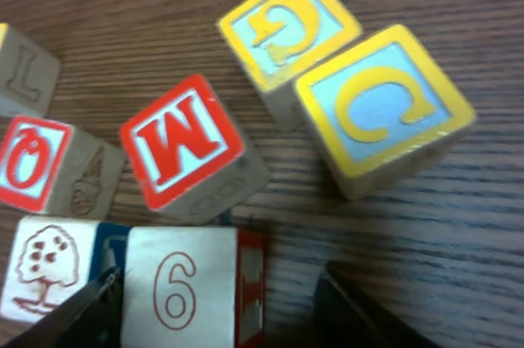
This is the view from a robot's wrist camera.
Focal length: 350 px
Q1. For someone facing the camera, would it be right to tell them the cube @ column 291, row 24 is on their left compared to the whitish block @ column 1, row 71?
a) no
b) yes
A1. b

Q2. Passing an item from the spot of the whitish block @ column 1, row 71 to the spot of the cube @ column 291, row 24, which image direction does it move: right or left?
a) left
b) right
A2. b

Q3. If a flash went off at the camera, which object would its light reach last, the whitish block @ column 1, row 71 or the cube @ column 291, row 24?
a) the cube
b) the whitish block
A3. b

